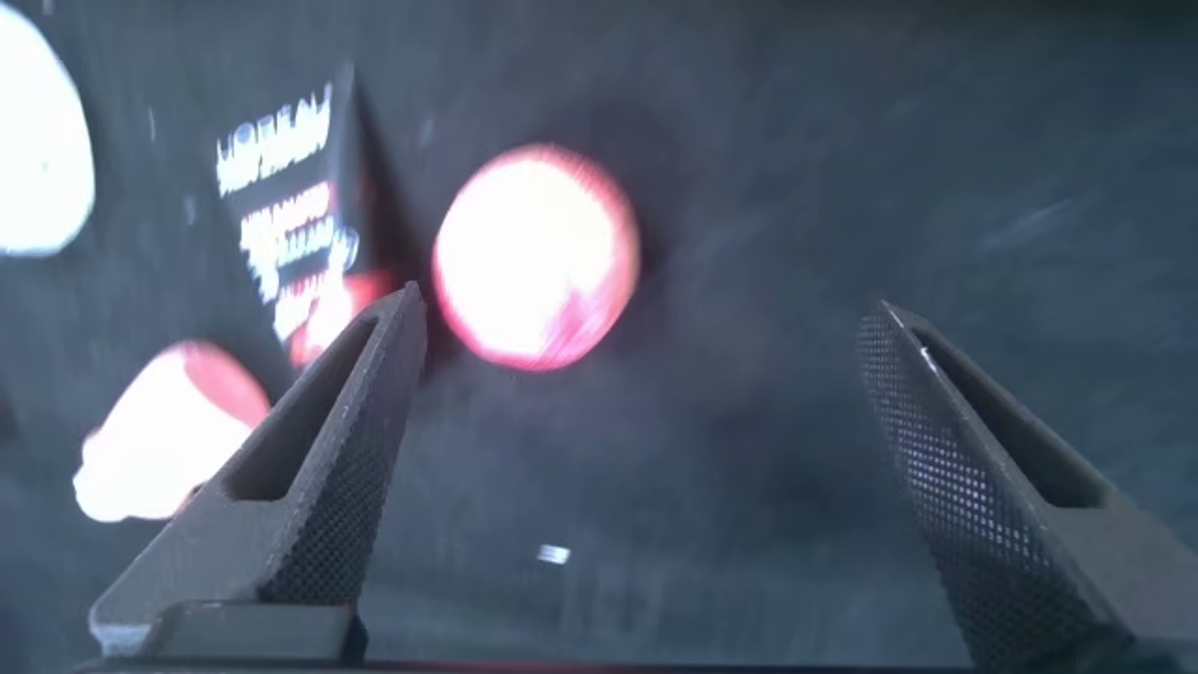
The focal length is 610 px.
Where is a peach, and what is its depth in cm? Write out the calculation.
Pixel: (538, 257)
Edge pixels: (446, 214), (627, 305)
Apparent size = √((627 − 446)² + (305 − 214)²) = 203 px
Real size ≈ 6.5 cm
Depth = focal length × real size ÷ apparent size = 610 × 6.5 ÷ 203 = 19.5 cm
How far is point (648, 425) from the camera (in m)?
0.269
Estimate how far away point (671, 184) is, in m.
0.227
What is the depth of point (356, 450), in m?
0.092
